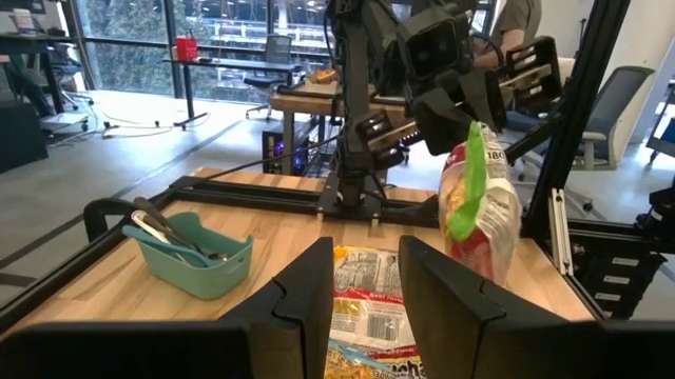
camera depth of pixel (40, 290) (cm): 42.7
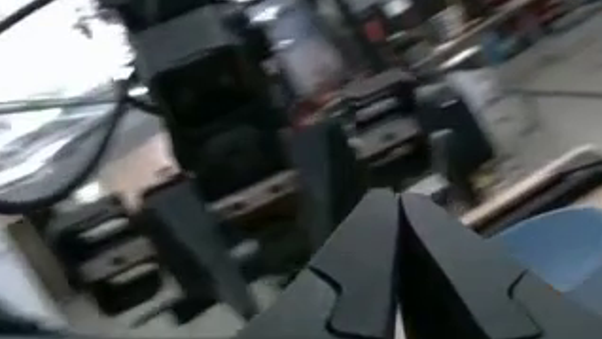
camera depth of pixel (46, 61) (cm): 452.1
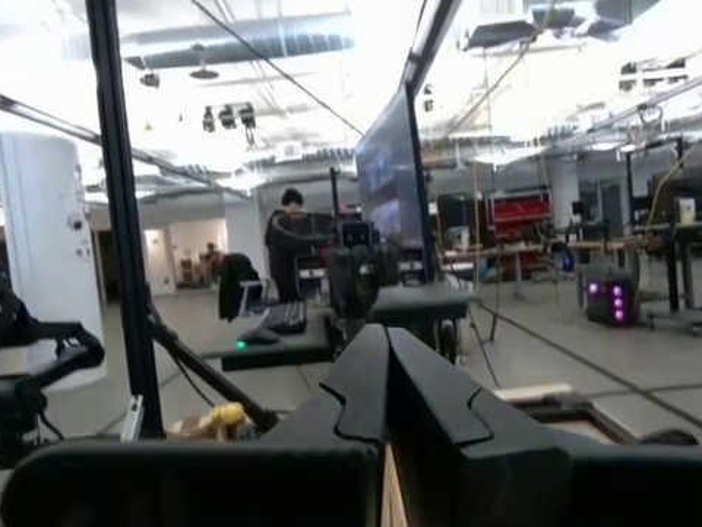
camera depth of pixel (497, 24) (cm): 375.3
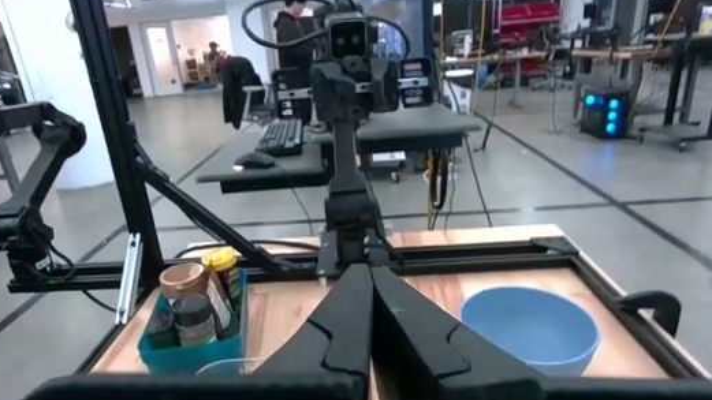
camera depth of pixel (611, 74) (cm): 508.5
